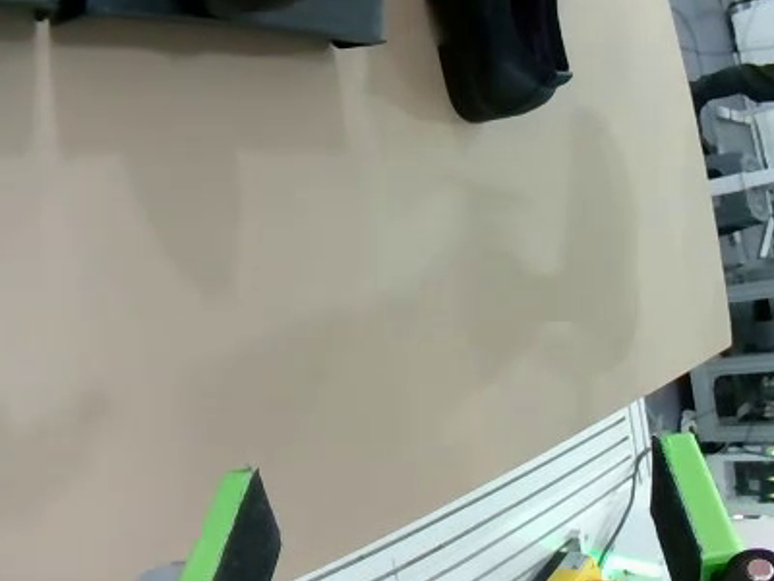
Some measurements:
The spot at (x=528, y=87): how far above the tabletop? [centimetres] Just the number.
7.4
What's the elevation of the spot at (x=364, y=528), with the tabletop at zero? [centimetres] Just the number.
0.0
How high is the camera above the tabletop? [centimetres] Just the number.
40.3
